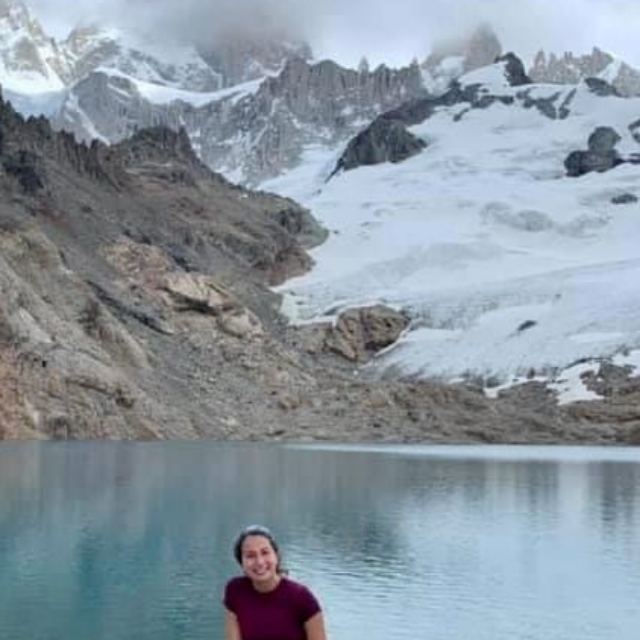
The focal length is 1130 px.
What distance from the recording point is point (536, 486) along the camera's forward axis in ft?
140

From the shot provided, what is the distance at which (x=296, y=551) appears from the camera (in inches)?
888

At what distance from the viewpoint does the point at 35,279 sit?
77.0m

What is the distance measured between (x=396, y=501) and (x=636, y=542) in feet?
31.5

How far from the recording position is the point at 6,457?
47312mm

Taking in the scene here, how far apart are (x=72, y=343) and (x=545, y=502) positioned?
145 ft

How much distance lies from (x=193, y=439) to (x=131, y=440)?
24.2ft

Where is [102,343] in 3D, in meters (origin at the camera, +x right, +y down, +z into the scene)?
(-15.25, 1.64, 78.18)

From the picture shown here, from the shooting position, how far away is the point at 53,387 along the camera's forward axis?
2683 inches

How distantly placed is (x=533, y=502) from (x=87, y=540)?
682 inches

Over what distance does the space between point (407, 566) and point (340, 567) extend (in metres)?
1.45

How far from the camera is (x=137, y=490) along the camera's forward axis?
114 feet

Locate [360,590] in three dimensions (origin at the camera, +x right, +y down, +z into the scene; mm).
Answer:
(665, 4464, 18427)

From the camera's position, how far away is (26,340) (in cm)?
6850

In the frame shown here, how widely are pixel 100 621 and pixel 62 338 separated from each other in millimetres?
59280

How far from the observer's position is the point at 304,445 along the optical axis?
251ft

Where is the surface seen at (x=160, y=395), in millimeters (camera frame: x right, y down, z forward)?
(-11191, 5252, 78110)

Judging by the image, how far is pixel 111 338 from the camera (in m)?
79.0
